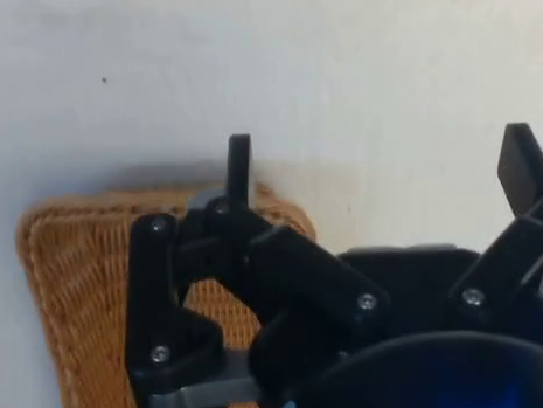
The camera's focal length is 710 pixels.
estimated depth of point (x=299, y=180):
19.7 in
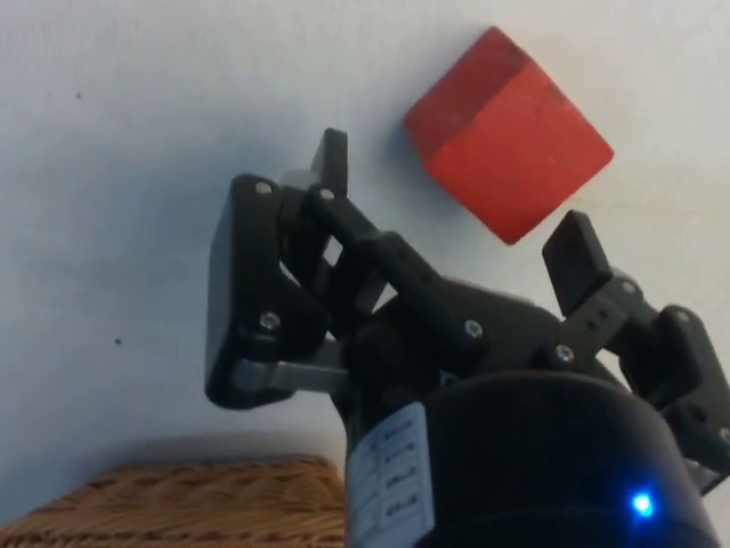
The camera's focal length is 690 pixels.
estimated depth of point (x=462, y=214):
11.9 in
